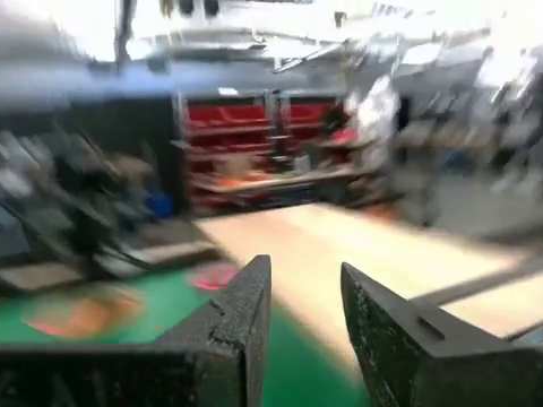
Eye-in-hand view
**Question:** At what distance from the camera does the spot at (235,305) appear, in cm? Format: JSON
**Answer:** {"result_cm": 7.3}

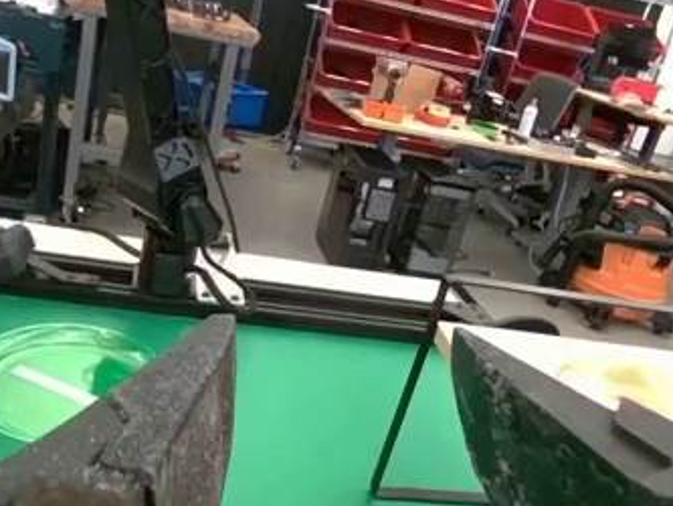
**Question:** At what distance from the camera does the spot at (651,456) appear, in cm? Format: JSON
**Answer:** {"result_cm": 6.5}

